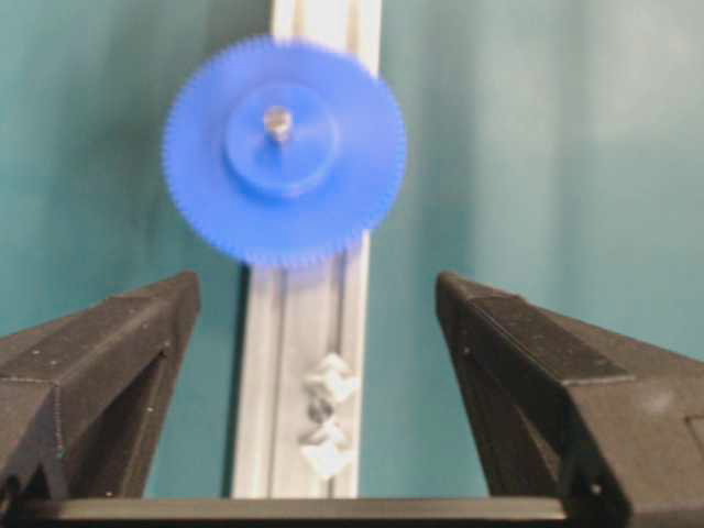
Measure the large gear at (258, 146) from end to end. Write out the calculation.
True size ~ 12.1 cm
Edge pixels: (170, 117), (396, 192)
Apparent size = sqrt((396 - 170)**2 + (192 - 117)**2) = 238 px
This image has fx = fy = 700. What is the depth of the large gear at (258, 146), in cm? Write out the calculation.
Depth = focal length * true size / apparent size = 700 * 12.1 / 238 = 35.6 cm
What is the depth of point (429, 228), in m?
0.39
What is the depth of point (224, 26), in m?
0.43
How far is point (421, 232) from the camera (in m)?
0.39
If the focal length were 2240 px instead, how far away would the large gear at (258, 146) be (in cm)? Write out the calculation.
Depth = focal length * true size / apparent size = 2240 * 12.1 / 238 = 113.9 cm
